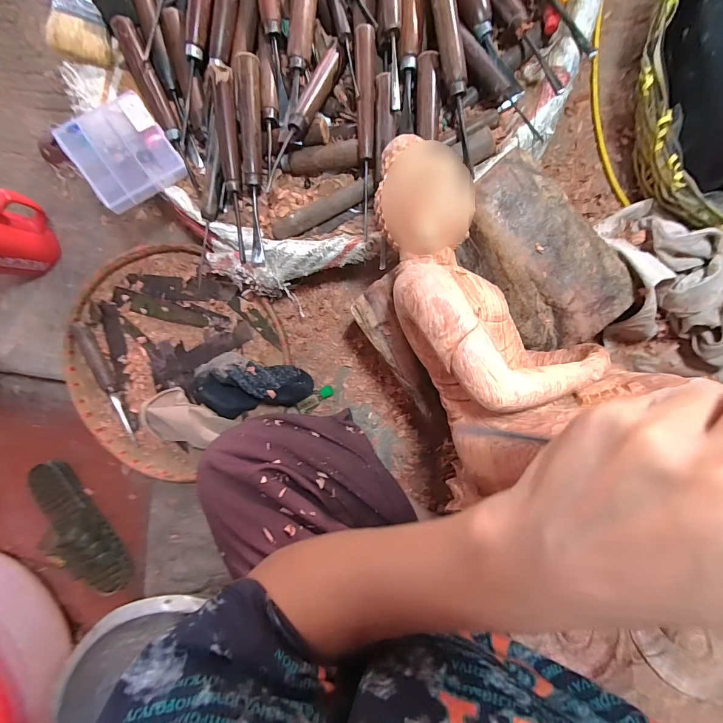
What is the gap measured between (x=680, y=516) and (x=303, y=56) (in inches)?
16.63

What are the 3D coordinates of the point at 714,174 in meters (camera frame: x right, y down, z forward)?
(0.295, -0.157, 0.309)

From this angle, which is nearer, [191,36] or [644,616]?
[644,616]

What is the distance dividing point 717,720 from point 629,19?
0.538 metres

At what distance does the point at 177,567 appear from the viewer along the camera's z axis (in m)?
0.521

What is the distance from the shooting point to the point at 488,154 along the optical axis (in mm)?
342

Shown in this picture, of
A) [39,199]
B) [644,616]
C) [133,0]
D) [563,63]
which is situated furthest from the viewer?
[39,199]

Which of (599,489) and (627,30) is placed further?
(627,30)

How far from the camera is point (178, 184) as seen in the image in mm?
390

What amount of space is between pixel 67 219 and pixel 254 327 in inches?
11.62

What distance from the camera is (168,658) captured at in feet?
0.678

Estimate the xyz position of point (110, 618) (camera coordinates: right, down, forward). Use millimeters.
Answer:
(-294, 302, 433)

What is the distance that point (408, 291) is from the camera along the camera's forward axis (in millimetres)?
244

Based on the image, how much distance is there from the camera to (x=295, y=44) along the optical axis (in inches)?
13.05

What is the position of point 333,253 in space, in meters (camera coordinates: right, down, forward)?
(-0.028, -0.106, 0.364)

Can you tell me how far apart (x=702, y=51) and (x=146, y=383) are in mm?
664

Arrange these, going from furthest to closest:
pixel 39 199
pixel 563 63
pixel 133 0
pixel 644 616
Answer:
pixel 39 199
pixel 133 0
pixel 563 63
pixel 644 616

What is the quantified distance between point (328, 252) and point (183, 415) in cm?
26.8

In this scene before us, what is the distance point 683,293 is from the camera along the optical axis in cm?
30.7

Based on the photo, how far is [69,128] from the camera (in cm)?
34.5

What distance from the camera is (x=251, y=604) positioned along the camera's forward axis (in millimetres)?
218

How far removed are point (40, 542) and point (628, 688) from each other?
2.538 feet

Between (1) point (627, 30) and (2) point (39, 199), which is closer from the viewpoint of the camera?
(1) point (627, 30)
